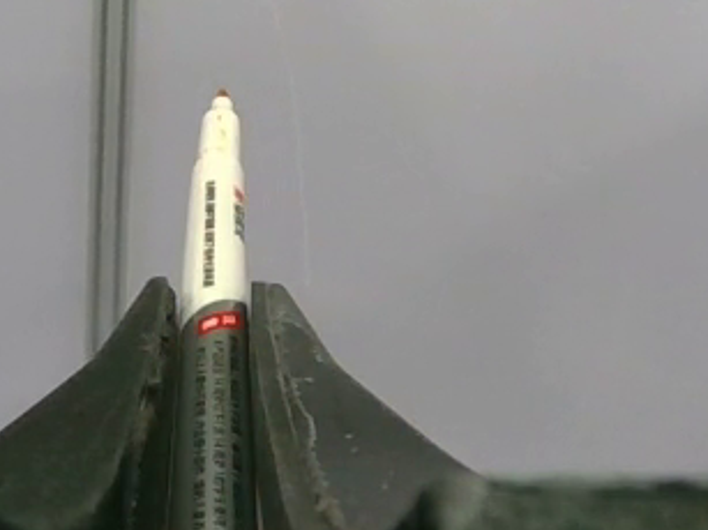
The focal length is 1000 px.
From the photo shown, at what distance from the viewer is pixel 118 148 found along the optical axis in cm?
97.5

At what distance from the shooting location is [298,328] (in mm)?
125

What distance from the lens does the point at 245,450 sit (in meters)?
0.12

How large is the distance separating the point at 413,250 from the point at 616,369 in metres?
0.18

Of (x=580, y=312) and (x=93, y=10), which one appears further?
(x=93, y=10)

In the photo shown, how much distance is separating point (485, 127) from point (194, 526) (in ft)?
2.32

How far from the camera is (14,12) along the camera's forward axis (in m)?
0.85

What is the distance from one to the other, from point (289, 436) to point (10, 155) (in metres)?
0.85

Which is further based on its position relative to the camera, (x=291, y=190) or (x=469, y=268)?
(x=291, y=190)

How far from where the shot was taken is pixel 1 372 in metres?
0.92

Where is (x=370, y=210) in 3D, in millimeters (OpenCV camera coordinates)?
(11, -47, 854)

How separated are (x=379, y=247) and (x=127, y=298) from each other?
0.30 metres

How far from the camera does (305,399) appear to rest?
10.0cm

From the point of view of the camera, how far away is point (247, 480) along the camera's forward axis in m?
0.11

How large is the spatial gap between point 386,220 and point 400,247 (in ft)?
0.08

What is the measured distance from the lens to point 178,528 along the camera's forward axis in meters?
0.11

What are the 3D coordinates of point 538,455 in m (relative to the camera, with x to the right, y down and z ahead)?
(0.138, 0.144, 0.805)

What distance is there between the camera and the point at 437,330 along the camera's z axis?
844 mm

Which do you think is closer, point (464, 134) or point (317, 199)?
point (464, 134)

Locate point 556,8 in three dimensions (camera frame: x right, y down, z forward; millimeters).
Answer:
(146, -189, 741)

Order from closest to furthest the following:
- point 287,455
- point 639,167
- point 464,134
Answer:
point 287,455 < point 639,167 < point 464,134

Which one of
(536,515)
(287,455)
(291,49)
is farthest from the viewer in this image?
(291,49)
